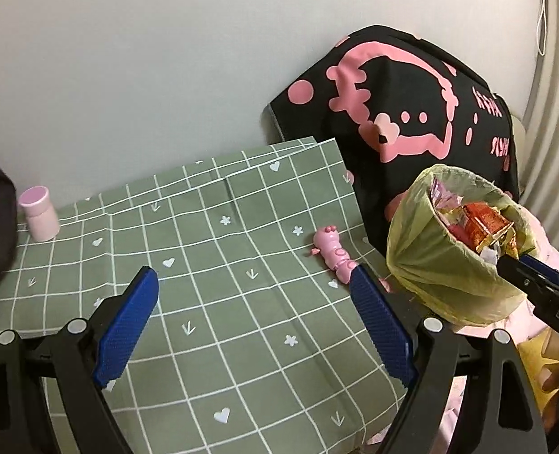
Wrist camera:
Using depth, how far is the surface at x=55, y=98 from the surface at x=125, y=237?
About 8.7 inches
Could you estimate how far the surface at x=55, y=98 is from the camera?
About 9.6 inches
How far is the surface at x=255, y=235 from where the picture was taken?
About 15.5 inches
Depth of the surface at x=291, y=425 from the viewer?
About 8.0 inches
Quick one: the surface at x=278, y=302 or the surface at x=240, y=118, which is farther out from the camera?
The surface at x=240, y=118
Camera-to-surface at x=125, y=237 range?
About 13.3 inches
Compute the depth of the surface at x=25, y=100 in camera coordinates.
About 8.5 inches
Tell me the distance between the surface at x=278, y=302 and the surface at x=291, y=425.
About 5.7 inches
